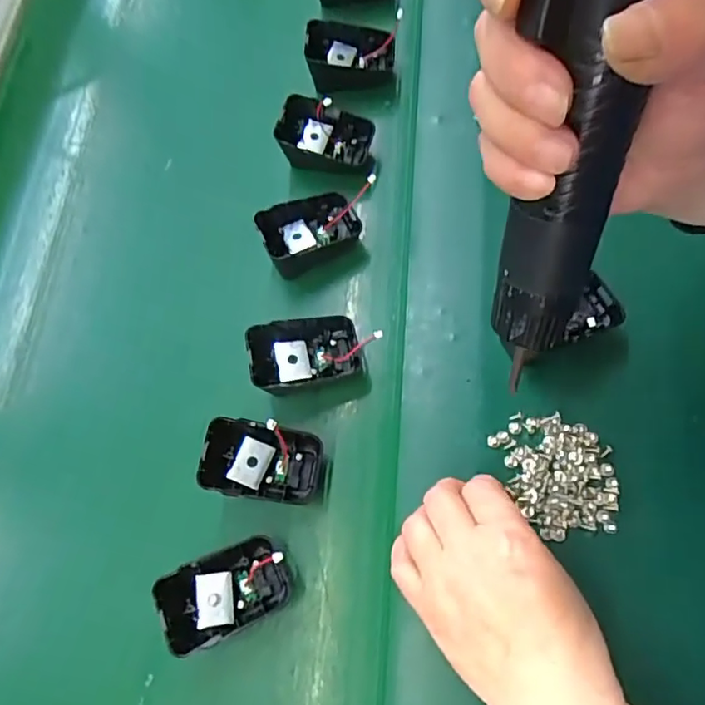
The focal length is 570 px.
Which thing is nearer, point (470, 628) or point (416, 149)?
point (470, 628)

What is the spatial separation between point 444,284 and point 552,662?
22.8cm

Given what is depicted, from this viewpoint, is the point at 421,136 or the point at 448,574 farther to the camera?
the point at 421,136

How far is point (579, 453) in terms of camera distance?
0.329 m

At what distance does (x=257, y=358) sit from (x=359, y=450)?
0.283 ft

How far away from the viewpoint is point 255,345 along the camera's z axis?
0.354 metres

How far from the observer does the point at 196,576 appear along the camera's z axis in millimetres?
326

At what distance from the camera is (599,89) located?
6.51 inches

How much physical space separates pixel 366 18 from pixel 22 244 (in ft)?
1.145

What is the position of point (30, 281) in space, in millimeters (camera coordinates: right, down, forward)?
(-257, -57, 452)

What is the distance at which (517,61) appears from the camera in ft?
0.547

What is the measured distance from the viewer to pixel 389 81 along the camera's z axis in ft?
1.458

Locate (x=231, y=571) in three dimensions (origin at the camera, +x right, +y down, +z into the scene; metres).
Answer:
(-0.071, 0.128, 0.332)

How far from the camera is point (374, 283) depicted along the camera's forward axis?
39.5 cm

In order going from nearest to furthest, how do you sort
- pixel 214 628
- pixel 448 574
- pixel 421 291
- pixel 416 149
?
1. pixel 448 574
2. pixel 214 628
3. pixel 421 291
4. pixel 416 149

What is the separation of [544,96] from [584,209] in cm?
4.8

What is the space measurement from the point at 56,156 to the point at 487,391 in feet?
1.327

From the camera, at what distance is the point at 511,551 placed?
0.837ft

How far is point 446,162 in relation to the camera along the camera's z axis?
16.66 inches

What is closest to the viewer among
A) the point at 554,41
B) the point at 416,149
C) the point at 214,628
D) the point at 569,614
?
the point at 554,41

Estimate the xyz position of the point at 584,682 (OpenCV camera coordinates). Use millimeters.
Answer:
(93, 132, 227)

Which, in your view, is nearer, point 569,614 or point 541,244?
point 541,244
